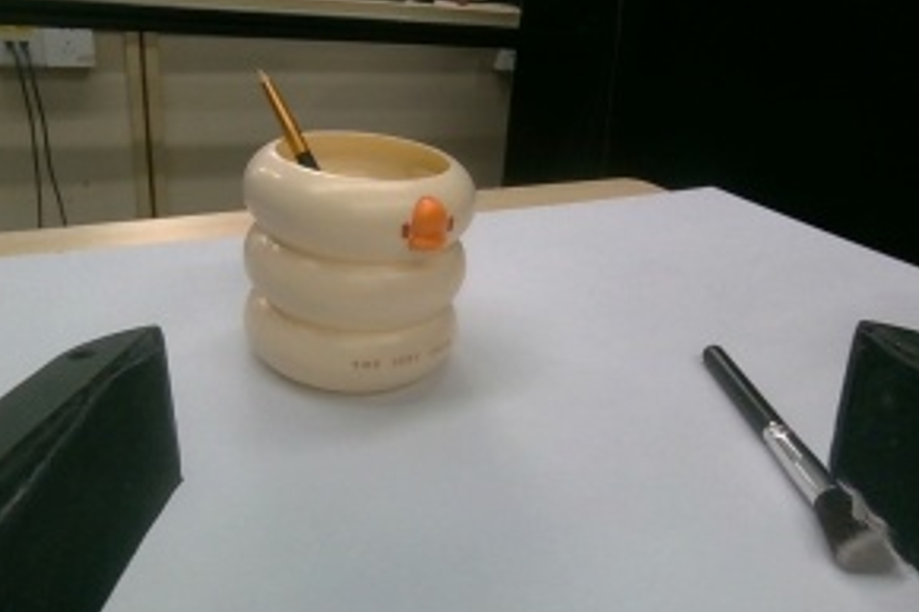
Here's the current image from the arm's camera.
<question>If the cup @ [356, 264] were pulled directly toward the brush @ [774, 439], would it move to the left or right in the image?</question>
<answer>right</answer>
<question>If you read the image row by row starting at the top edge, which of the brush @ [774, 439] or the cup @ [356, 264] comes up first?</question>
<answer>the cup</answer>
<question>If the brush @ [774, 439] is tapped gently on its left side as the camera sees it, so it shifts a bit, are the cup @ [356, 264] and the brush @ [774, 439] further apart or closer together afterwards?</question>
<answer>further apart</answer>
